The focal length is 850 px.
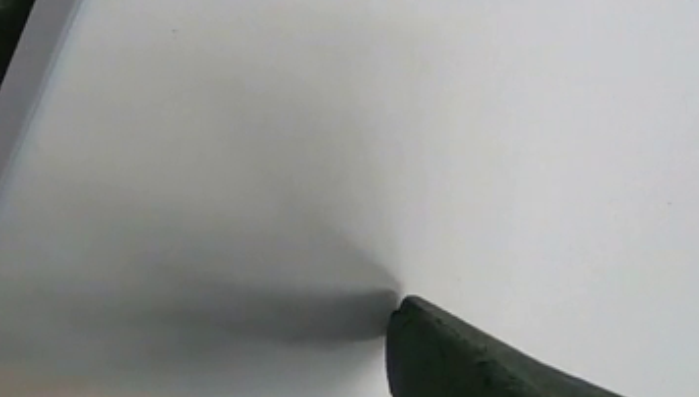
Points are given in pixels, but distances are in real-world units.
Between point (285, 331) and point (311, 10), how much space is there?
0.057 metres

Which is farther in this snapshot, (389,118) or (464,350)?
(389,118)

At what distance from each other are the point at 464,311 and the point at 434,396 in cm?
3.7

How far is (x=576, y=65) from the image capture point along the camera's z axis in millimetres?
152

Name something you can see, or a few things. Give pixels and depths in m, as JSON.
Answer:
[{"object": "cover", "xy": [513, 26], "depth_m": 0.144}]

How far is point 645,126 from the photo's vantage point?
0.536 feet

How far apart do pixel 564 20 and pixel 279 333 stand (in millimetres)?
70

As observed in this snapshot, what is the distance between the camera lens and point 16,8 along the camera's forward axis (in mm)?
122

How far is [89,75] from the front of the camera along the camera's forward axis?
0.119 m

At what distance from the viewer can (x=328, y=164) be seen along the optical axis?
0.462 ft

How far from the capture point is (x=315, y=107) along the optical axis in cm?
13.6

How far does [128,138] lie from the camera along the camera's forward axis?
12.6cm

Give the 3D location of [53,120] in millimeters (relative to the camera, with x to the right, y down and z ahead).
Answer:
(-43, -12, 120)

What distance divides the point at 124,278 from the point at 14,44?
41mm

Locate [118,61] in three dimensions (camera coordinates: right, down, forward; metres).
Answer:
(-0.033, -0.020, 0.120)

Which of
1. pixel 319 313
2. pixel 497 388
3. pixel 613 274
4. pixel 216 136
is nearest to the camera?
pixel 497 388

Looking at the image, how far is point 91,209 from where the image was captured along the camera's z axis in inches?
5.03

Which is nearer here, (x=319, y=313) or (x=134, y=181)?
(x=134, y=181)
